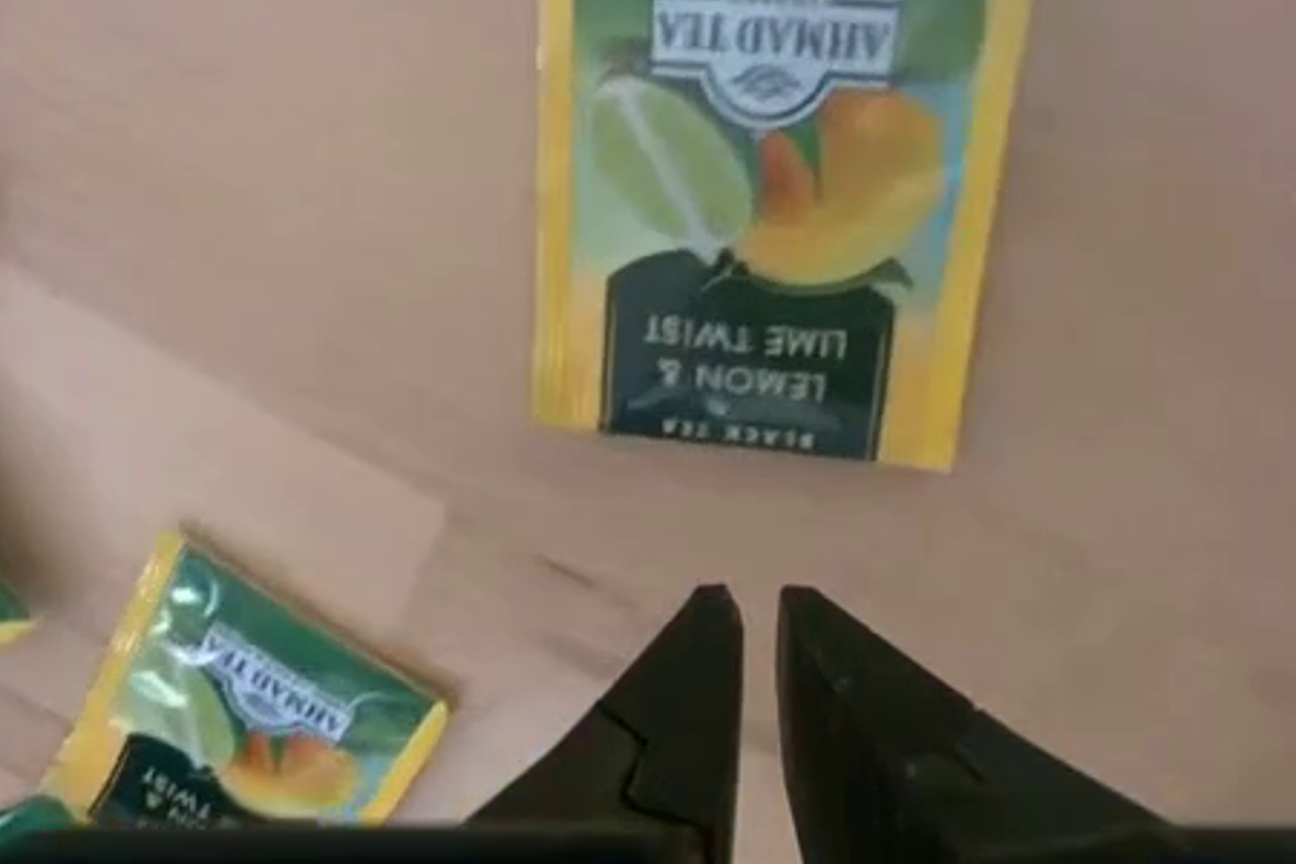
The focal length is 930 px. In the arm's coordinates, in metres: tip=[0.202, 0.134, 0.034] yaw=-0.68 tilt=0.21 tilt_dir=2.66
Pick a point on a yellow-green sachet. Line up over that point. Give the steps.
Yellow-green sachet: pixel (770, 200)
Where the gripper would land: (803, 467)
Offset right in the image ≈ -0.008 m
Offset up in the image ≈ 0.043 m
Image right, in the arm's axes = (cos(yaw), sin(yaw)) = (cos(-0.68), sin(-0.68)) = (0.778, -0.629)
Image up, in the arm's axes = (-sin(yaw), cos(yaw)) = (0.629, 0.778)
Move = offset right × image right + offset up × image up = -0.008 × (0.778, -0.629) + 0.043 × (0.629, 0.778) = (0.021, 0.038) m
New position = tip + move = (0.202, 0.134) + (0.021, 0.038) = (0.223, 0.172) m
Distance to move = √(0.021² + 0.038²) = 0.043 m
Lined up before the move (within 0.02 m)? 0.043 ≥ 0.02, so no
